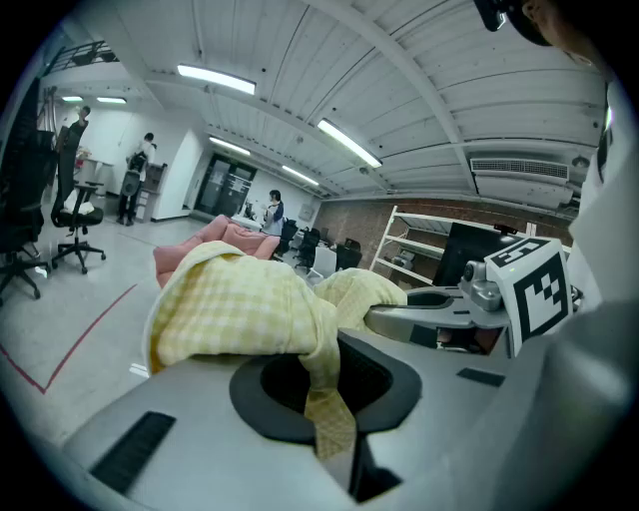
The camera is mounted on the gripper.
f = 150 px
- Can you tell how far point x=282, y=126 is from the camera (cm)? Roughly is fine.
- 256 centimetres
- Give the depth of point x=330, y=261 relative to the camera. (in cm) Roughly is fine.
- 238 centimetres
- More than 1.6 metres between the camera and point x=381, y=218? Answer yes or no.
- yes
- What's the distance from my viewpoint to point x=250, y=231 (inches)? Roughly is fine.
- 50 inches
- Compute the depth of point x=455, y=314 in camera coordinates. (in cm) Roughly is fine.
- 10 centimetres
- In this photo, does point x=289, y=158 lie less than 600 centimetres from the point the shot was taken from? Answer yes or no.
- yes
